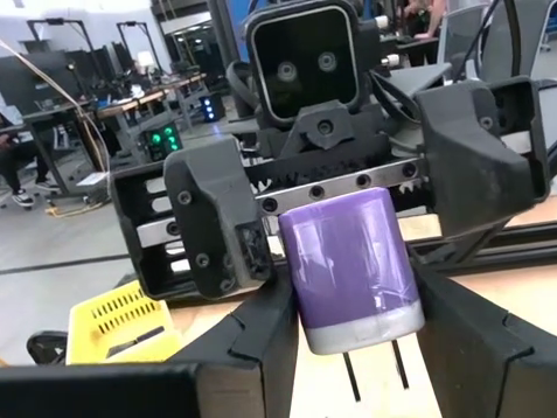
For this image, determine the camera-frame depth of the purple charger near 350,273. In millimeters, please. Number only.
87
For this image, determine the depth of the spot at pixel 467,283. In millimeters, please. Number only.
454
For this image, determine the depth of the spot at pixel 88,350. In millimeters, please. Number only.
485
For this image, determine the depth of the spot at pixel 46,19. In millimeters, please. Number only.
4665
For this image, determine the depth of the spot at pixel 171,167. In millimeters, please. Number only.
126
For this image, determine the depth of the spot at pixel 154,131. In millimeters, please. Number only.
4867
